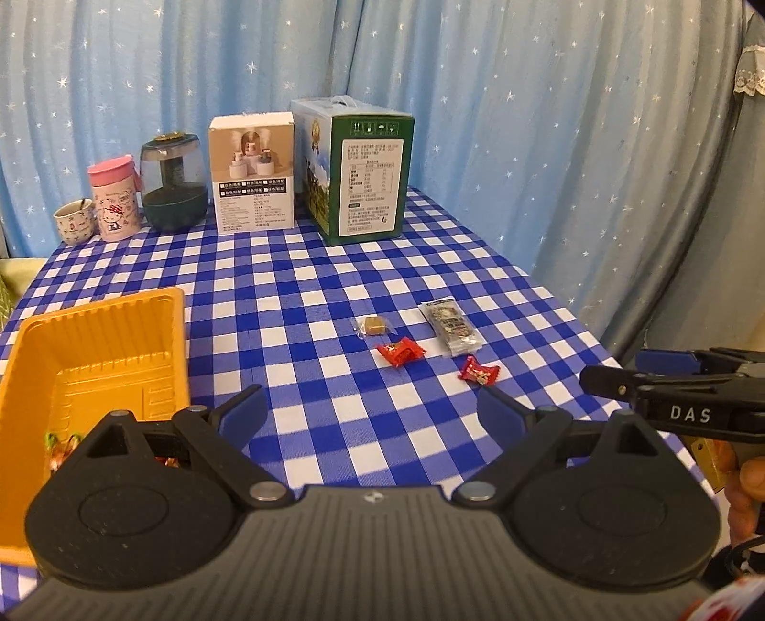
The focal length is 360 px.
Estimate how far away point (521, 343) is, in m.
0.411
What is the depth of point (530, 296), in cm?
49.1
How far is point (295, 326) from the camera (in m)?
0.401
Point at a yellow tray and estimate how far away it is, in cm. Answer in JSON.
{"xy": [81, 363], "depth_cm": 29.7}
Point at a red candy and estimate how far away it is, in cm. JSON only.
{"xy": [474, 371], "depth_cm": 34.8}
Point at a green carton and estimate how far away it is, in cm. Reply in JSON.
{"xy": [352, 147], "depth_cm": 45.9}
